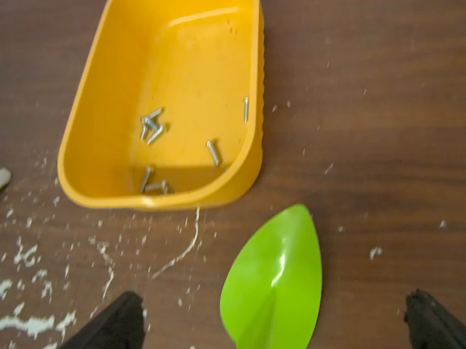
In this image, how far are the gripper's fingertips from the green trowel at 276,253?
~12.0 centimetres
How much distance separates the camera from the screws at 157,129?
~29.6 centimetres
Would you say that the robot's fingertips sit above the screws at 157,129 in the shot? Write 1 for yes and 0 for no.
0
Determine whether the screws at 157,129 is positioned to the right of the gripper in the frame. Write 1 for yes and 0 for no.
0
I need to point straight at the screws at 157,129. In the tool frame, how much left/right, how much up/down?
11.8 centimetres left and 2.6 centimetres down
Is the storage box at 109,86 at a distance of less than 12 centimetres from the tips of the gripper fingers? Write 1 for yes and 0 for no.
0
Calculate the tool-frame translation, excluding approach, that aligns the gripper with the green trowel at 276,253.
0.4 centimetres right and 7.2 centimetres down
